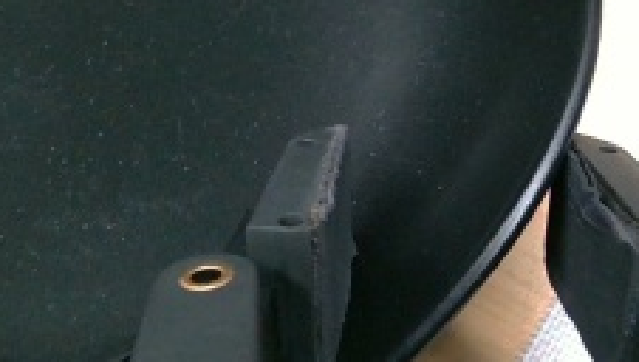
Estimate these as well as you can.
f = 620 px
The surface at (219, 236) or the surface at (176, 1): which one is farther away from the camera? That would be the surface at (176, 1).
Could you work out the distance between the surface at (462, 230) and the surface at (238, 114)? Around 96mm, point to point.
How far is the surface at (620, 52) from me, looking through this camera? The camera is 161mm from the surface at (620, 52).
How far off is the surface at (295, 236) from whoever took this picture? About 72mm.
